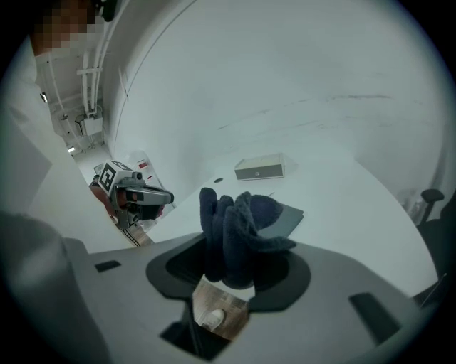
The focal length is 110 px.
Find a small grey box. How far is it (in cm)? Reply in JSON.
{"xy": [266, 166], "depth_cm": 48.0}
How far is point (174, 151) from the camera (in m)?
0.969
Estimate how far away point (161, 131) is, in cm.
94.4
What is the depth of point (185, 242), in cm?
7.7
